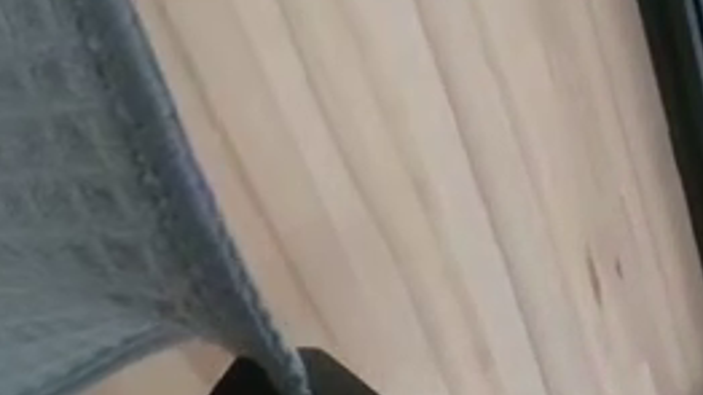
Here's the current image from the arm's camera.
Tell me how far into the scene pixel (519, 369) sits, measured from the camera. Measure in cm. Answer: 37.1
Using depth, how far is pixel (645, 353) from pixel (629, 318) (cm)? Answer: 2.5
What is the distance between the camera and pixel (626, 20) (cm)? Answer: 41.1
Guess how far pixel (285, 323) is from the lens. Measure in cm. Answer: 28.0
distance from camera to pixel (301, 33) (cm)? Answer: 27.7
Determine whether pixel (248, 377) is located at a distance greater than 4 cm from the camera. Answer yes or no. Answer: Yes.
